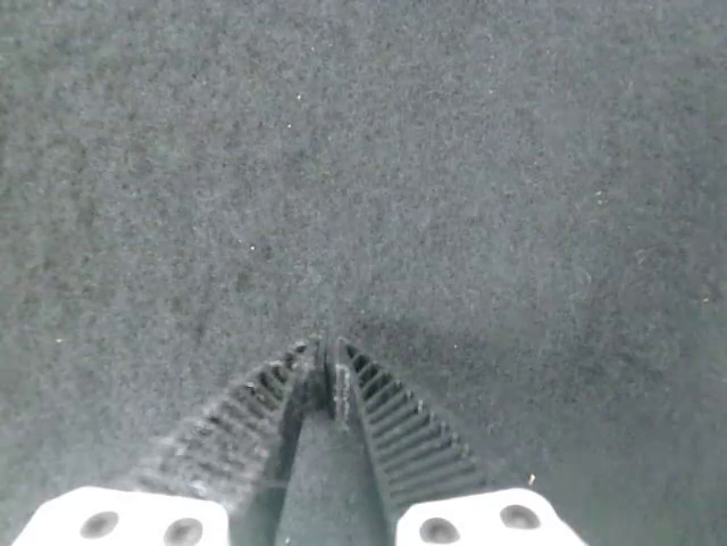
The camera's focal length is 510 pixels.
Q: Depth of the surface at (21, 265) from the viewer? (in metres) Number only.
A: 0.142
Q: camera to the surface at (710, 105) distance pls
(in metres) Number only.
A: 0.145
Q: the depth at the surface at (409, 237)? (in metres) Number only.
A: 0.141
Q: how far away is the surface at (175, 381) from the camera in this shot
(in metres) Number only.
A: 0.135
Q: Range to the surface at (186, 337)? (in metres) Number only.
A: 0.137
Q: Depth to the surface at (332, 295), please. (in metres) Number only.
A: 0.139
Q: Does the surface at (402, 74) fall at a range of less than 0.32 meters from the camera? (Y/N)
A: Y.
